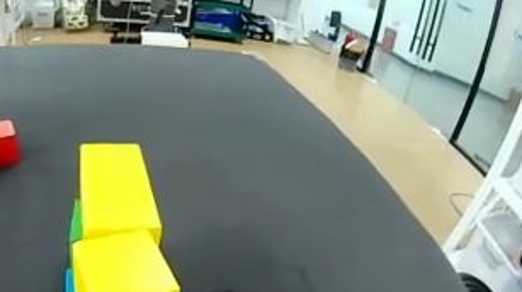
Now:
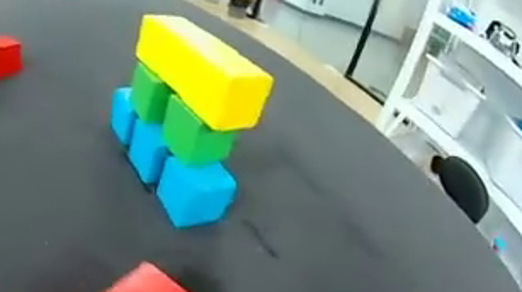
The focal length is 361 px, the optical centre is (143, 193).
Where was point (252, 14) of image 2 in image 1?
[362, 68]
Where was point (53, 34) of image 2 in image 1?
[82, 111]
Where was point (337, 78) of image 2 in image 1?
[441, 144]
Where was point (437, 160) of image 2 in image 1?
out of view
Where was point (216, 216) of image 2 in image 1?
out of view
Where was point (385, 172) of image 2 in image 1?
out of view
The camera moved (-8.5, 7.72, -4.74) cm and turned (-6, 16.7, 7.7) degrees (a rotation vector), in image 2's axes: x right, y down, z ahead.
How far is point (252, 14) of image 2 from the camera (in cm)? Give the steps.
Match in image 1: (362, 68)
Lens distortion: too large to triangulate
Estimated depth ≈ 395.3 cm
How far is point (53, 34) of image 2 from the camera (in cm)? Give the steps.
Match in image 1: (82, 111)
Lens distortion: too large to triangulate
Estimated depth ≈ 39.8 cm
